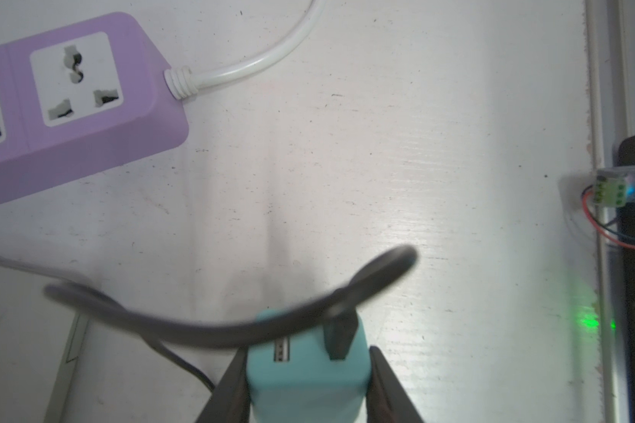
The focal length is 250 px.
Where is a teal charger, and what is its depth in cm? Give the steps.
Location: (306, 387)
Endpoints: (249, 388), (371, 368)
Apparent span = √((371 - 249)² + (388 - 368)²) = 124 px
Actual span ≈ 3.7 cm
Distance from the camera = focal length · actual span / apparent span = 250 · 3.7 / 124 = 7.5 cm
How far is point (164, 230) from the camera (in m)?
0.132
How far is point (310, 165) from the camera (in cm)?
13.8
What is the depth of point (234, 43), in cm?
15.0
